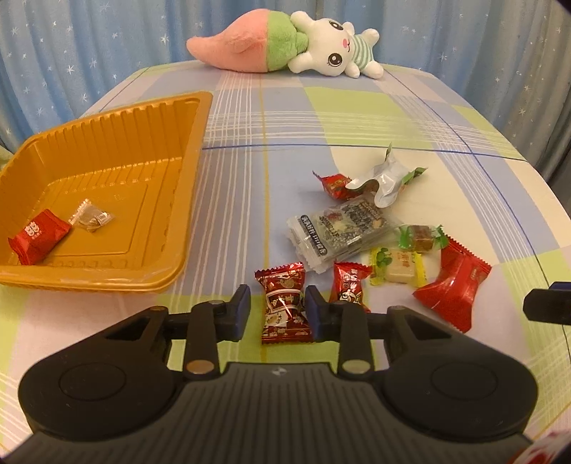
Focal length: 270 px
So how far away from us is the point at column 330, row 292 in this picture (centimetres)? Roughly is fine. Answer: 18
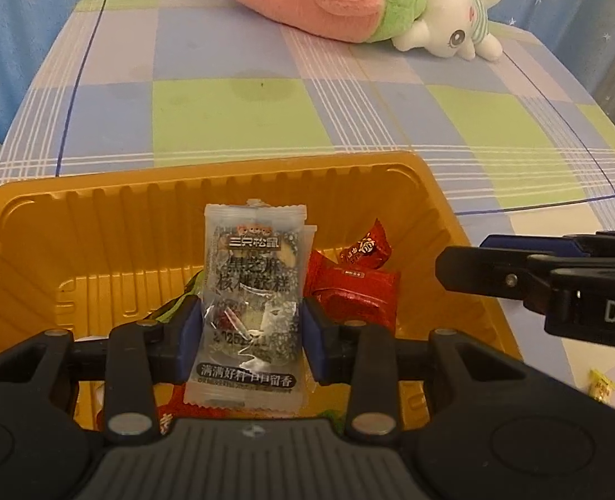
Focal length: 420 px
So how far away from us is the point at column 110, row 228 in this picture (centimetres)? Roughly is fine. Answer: 22
